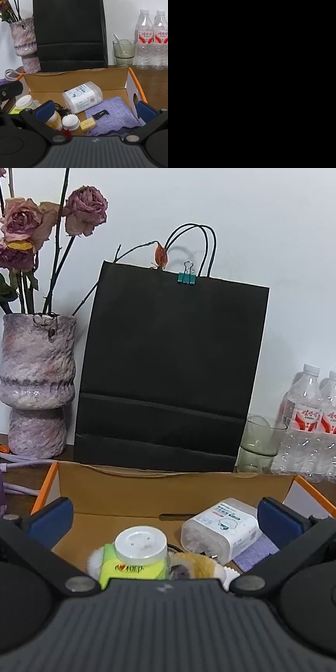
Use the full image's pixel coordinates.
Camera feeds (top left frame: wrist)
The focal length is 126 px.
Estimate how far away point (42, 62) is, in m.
0.45
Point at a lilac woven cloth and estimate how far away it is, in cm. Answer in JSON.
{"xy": [112, 116], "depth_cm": 26.4}
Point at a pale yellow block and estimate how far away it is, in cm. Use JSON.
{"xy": [87, 123], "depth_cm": 24.0}
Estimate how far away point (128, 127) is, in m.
0.19
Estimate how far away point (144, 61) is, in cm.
44.9
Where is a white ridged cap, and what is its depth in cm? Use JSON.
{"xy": [70, 121], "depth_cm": 24.3}
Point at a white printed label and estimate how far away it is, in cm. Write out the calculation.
Pixel: (82, 96)
Edges: (71, 102), (93, 92)
Size in the image = √((93 − 71)² + (102 − 92)²) = 24 px
Physical size ≈ 5.4 cm
Distance from the camera = focal length × physical size / size in the image = 126 × 5.4 / 24 = 28.4 cm
